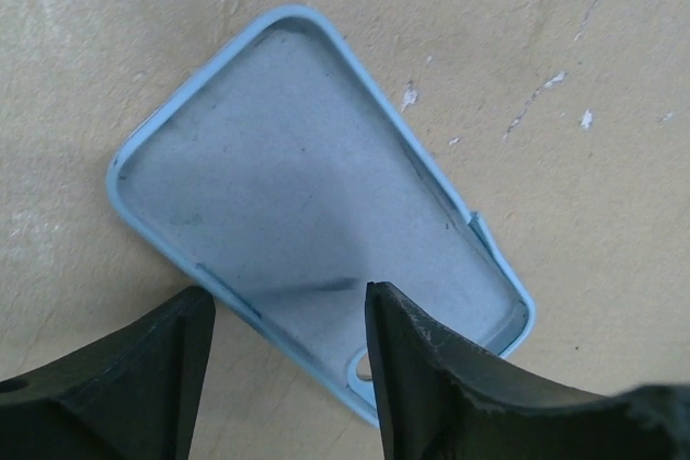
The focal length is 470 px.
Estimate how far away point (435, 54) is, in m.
0.143
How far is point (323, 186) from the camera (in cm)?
14.8
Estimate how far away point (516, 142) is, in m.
0.162
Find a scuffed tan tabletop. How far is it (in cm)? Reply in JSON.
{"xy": [632, 165], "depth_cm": 17.9}
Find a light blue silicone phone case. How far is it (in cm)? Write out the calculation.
Location: (303, 165)
Edges: (239, 314), (424, 150)
Size in the image = sqrt((424 - 239)**2 + (314 - 150)**2) = 247 px
Physical size ~ 8.0 cm
Distance = focal length * physical size / size in the image = 470 * 8.0 / 247 = 15.2 cm
